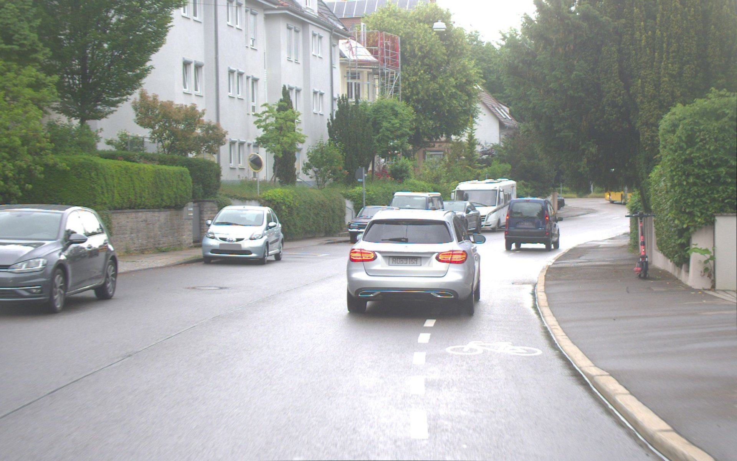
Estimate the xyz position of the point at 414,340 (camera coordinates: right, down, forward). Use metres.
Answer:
(0.54, 1.26, 14.56)

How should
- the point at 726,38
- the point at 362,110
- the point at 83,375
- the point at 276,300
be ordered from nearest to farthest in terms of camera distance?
the point at 83,375 < the point at 276,300 < the point at 726,38 < the point at 362,110

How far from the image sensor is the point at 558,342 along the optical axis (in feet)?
48.4

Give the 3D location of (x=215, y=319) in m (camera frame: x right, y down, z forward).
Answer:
(-1.91, 1.18, 16.68)

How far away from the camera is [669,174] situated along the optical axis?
25.3m

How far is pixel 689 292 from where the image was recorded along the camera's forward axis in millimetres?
20861

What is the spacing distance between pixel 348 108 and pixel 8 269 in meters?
46.1

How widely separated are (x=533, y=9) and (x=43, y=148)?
12421 mm

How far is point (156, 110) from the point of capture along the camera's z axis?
42755 mm

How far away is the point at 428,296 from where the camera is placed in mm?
17155

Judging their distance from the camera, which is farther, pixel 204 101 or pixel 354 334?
pixel 204 101

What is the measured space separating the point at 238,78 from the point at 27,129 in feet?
75.4

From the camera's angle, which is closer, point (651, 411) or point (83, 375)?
point (651, 411)

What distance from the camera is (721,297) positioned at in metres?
19.7

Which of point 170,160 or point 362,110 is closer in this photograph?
point 170,160

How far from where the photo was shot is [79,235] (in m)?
18.4

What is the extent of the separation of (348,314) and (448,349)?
3873mm

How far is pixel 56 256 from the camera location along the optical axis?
57.4 feet

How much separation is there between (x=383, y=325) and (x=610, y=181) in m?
20.1

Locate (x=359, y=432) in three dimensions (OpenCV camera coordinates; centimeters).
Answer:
(-4, 137, 881)

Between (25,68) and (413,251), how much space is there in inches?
705

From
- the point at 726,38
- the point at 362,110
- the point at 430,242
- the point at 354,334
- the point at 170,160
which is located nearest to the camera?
the point at 354,334

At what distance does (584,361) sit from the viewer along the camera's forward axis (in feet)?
42.0
